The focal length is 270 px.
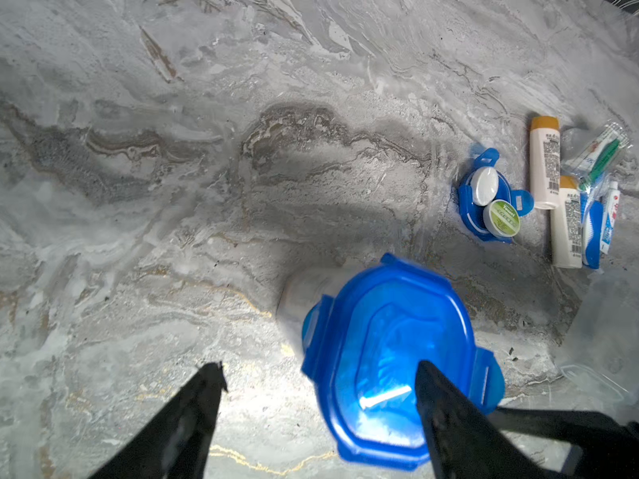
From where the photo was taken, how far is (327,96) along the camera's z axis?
0.282 metres

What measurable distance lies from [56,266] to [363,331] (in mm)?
231

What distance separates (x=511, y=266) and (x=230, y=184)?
359 millimetres

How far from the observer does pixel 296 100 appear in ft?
0.886

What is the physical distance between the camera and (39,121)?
0.200m

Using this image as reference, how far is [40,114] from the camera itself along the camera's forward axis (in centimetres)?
20.1

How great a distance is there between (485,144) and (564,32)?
28.9 centimetres

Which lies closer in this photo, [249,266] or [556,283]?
[249,266]

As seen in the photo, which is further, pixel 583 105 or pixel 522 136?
pixel 583 105

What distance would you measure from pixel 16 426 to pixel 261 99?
30.0 centimetres

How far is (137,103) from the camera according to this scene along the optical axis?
0.223 metres

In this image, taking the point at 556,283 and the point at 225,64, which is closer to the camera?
the point at 225,64

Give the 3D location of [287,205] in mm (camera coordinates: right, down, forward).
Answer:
(-32, -32, 260)

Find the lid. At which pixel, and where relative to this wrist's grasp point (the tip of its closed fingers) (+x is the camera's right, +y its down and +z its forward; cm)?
[390, 353], offset (3.2, 0.1, 2.5)

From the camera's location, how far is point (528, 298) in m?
0.359

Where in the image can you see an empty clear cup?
(614, 331)

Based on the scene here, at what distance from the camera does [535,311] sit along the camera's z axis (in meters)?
0.362

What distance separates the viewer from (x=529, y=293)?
36.1cm

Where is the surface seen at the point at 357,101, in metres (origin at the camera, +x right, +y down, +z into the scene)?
(0.042, -0.145, 0.293)
